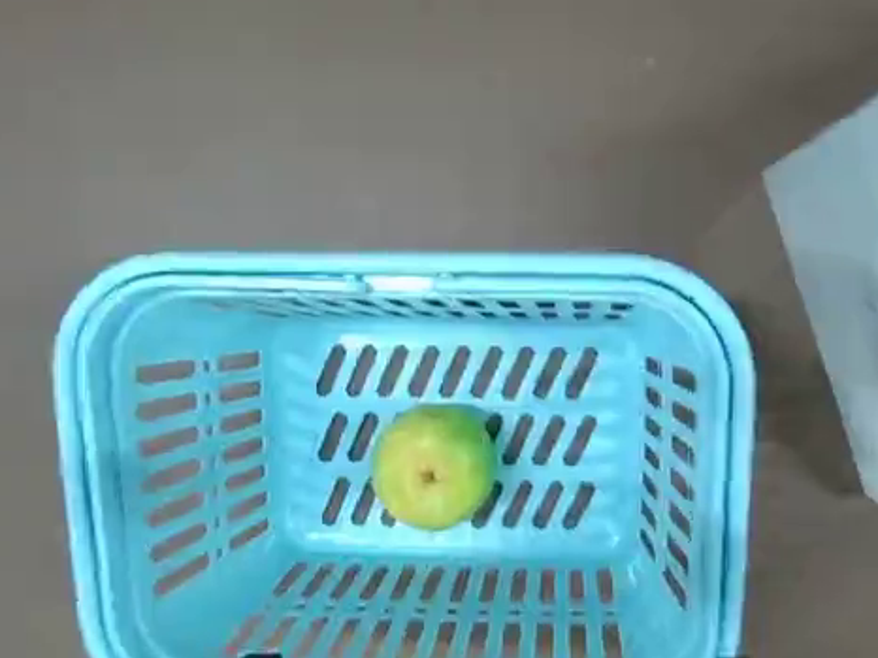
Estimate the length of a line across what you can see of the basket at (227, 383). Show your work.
Physical size ≈ 32.2 cm
Edges: (66, 497), (747, 497)
Size in pixels = 747 - 66 = 681 px
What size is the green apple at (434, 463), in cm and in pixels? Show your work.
Physical size ≈ 7.7 cm
Edges: (434, 406), (434, 528)
Size in pixels = 528 - 406 = 122 px
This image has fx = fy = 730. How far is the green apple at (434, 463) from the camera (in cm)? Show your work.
Distance = focal length · physical size / size in pixels = 730 · 7.7 / 122 = 46.1 cm
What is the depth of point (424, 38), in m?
0.47
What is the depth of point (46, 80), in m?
0.48
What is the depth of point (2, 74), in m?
0.48
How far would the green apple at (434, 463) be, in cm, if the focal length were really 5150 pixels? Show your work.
Distance = focal length · physical size / size in pixels = 5150 · 7.7 / 122 = 325.0 cm
